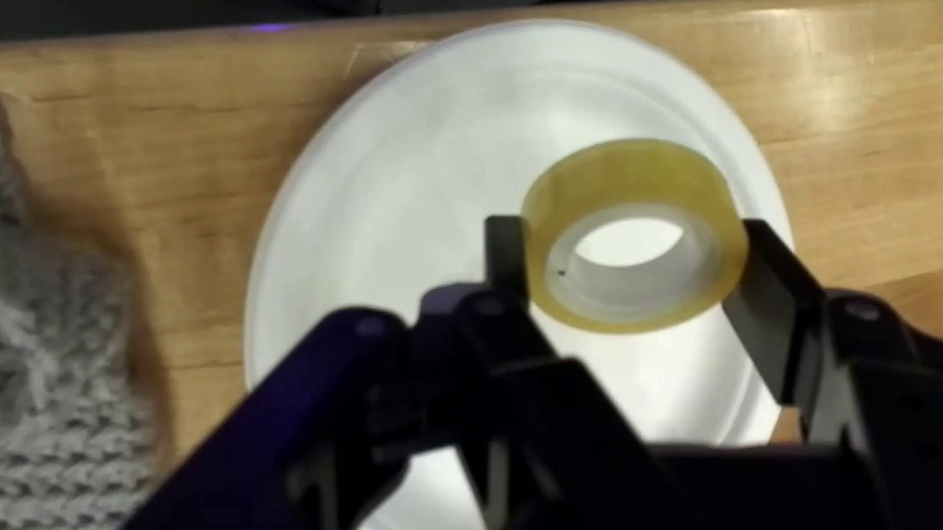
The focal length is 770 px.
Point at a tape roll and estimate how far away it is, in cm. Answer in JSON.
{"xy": [632, 172], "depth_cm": 14.9}
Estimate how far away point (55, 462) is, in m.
0.166
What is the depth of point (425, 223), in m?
0.196
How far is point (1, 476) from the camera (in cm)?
16.3
